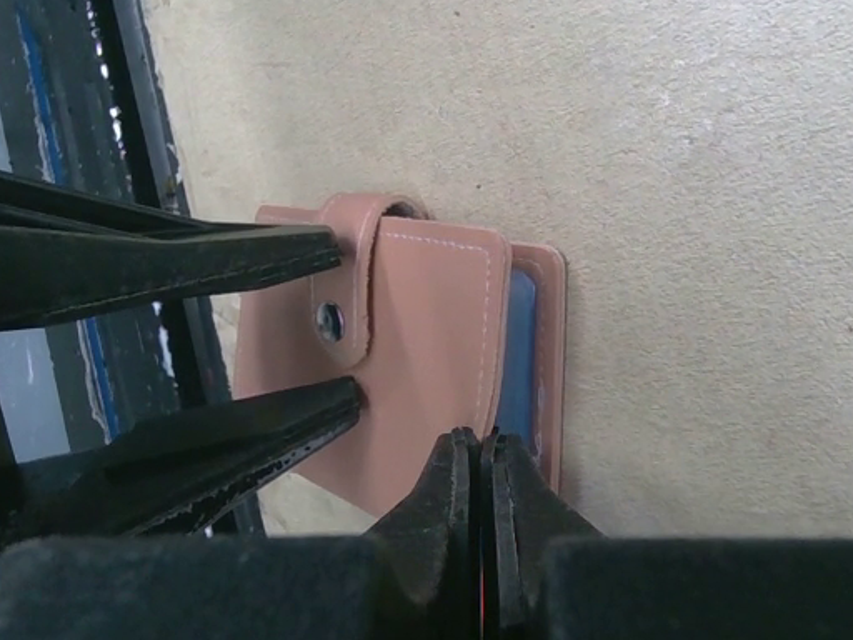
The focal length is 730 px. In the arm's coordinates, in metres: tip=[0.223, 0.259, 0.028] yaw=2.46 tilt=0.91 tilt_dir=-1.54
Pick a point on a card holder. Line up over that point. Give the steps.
Card holder: pixel (390, 320)
Where the gripper would land: (550, 442)
Offset right in the image ≈ -0.030 m
Offset up in the image ≈ 0.027 m
Image right, in the arm's axes = (cos(yaw), sin(yaw)) = (cos(2.46), sin(2.46)) = (-0.777, 0.630)
Image up, in the arm's axes = (-sin(yaw), cos(yaw)) = (-0.630, -0.777)
Move = offset right × image right + offset up × image up = -0.030 × (-0.777, 0.630) + 0.027 × (-0.630, -0.777) = (0.006, -0.040) m
New position = tip + move = (0.223, 0.259) + (0.006, -0.040) = (0.229, 0.219) m
Length of the move = √(0.006² + (-0.040)²) = 0.040 m
Lined up to begin with (within 0.02 m)? 0.040 ≥ 0.02, so no
